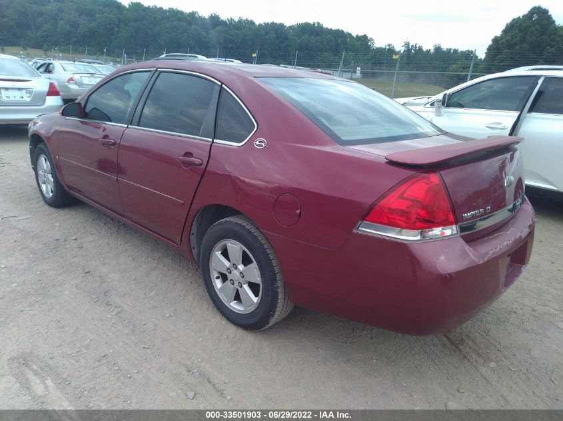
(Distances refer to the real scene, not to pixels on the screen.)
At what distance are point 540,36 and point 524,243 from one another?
31562 millimetres

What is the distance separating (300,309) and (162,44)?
36445mm

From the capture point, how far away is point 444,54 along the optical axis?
55.1 feet

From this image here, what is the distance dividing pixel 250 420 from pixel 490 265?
140cm

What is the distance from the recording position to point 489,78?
5.59 meters

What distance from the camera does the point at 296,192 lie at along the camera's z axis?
2316 millimetres

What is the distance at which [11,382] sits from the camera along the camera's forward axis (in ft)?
7.55

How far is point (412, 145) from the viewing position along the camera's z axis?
2.56m

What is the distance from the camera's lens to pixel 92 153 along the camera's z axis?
3.85m

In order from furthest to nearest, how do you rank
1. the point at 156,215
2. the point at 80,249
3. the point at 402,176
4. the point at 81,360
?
the point at 80,249 > the point at 156,215 > the point at 81,360 > the point at 402,176

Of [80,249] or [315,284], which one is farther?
[80,249]

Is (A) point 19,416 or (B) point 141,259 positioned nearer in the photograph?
(A) point 19,416

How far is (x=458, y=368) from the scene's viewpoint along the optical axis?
2.56 m

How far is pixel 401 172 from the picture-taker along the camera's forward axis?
6.84ft

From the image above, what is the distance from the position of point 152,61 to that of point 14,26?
6212cm

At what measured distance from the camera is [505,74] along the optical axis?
5.41 metres

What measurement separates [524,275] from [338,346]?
199 cm

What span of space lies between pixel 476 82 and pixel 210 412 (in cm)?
521

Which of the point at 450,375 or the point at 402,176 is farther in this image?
the point at 450,375

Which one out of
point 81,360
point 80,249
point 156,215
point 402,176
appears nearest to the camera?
point 402,176

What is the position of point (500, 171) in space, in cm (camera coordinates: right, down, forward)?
(118, -21, 242)

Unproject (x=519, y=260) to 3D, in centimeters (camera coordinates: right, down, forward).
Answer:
(142, 30, 266)

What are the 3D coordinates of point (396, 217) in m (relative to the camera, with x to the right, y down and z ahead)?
(0.53, 0.03, 2.05)
